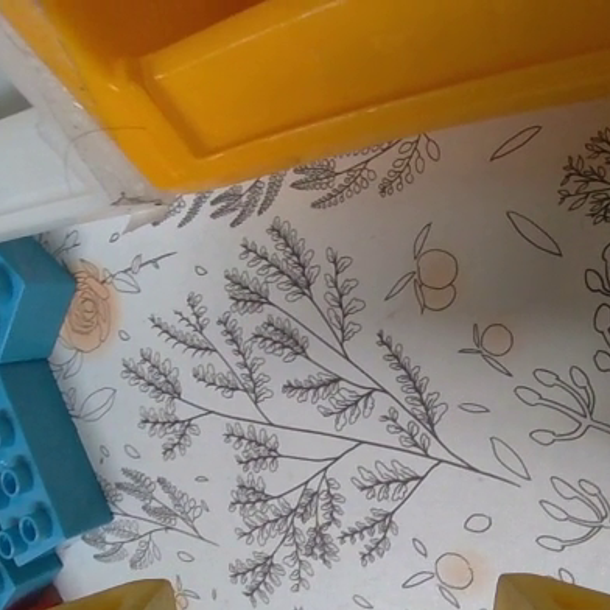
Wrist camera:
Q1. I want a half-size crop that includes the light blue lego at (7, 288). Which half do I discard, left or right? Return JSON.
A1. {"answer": "right"}

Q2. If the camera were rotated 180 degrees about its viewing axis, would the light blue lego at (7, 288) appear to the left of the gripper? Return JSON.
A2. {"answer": "no"}

